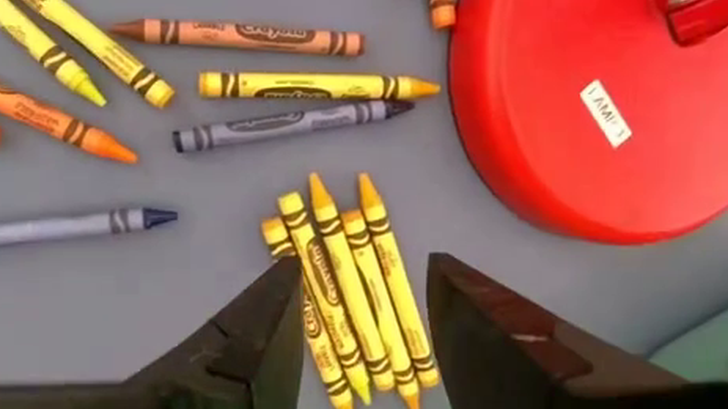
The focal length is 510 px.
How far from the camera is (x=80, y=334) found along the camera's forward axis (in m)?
0.18

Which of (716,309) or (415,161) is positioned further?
(716,309)

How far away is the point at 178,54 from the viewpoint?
17.9cm

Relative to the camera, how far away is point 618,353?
0.07 metres

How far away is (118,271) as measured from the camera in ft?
0.59

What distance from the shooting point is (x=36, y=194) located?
170mm

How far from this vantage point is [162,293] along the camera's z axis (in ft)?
0.61

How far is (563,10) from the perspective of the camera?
193 mm

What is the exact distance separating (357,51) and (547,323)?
0.14 metres

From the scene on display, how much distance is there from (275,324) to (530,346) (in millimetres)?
35

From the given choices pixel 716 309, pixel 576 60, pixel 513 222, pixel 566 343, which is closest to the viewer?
pixel 566 343

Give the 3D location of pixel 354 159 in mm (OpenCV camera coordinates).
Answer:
(-4, -18, 203)

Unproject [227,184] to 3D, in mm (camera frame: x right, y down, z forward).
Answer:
(-52, -7, 189)

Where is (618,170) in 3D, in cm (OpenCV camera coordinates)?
(9.7, -1.3, 20.5)

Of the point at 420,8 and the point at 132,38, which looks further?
the point at 420,8

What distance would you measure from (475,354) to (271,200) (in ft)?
0.42

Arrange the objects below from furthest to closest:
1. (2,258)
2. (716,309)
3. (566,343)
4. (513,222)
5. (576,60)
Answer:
(716,309), (513,222), (576,60), (2,258), (566,343)

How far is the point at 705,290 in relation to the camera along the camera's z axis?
0.26 metres

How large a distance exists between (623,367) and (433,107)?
157 mm

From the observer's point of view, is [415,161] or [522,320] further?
[415,161]

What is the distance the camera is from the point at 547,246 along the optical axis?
9.12 inches

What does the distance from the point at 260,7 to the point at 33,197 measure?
0.11 metres

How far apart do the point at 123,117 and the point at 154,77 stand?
0.02m
